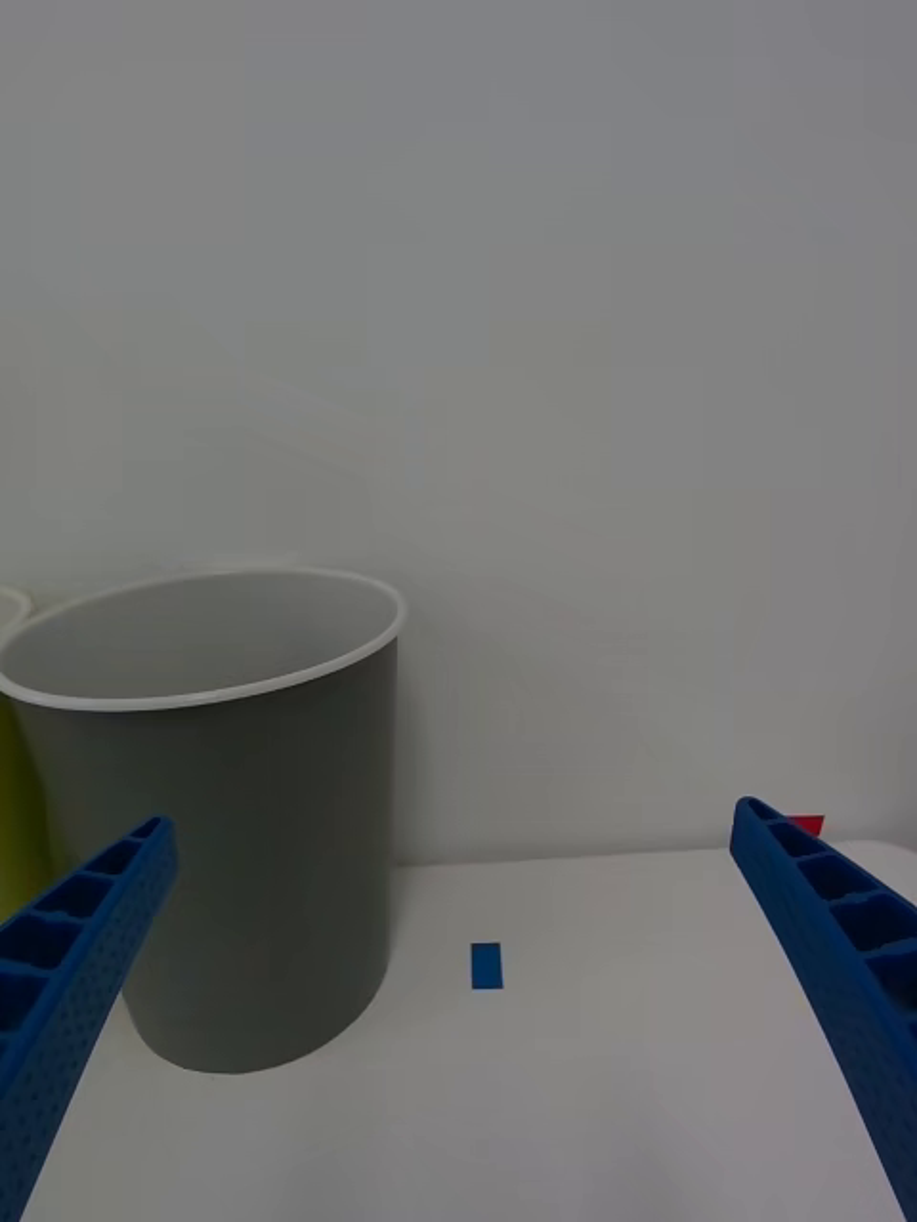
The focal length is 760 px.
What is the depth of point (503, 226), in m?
0.42
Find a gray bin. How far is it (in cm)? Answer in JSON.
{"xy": [232, 821], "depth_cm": 33.0}
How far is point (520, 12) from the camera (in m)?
0.39
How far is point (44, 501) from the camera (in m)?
0.47
